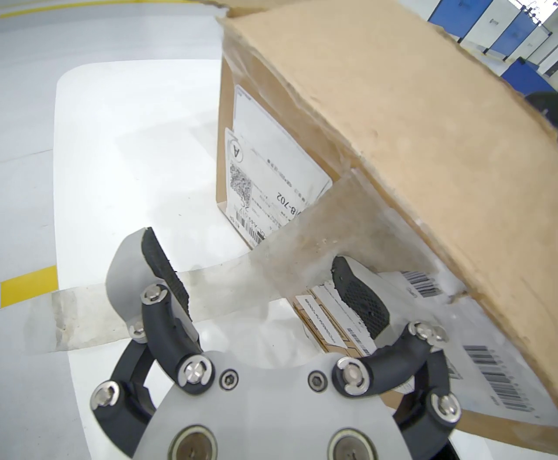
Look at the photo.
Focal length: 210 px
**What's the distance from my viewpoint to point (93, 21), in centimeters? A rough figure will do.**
Around 141 cm.

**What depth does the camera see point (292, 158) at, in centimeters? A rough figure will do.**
Approximately 10 cm.

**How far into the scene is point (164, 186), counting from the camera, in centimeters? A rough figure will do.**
I'd say 23 cm.

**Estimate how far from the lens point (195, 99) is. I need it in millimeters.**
Somewhere near 294 mm.

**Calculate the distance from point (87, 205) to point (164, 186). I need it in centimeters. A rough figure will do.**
Somewhere around 7 cm.

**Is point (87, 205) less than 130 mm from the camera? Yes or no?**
No.

